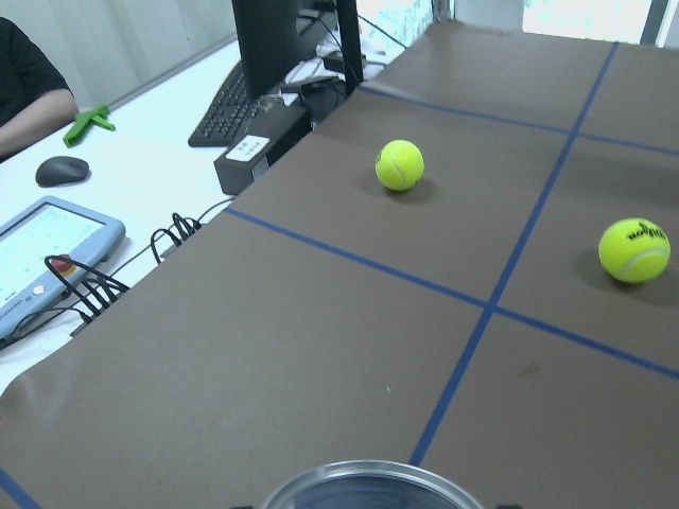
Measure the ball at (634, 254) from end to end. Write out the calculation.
Actual size ≈ 6.9 cm
Endpoints: (634, 218), (634, 282)
Size in the image = 282 - 218 = 64 px
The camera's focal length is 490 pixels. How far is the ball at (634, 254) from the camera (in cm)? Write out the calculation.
Depth = focal length · actual size / size in the image = 490 · 6.9 / 64 = 52.8 cm
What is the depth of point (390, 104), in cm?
91.0
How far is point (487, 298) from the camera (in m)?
0.557
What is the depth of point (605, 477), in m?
0.405
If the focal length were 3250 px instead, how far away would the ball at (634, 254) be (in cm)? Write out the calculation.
Depth = focal length · actual size / size in the image = 3250 · 6.9 / 64 = 350.4 cm
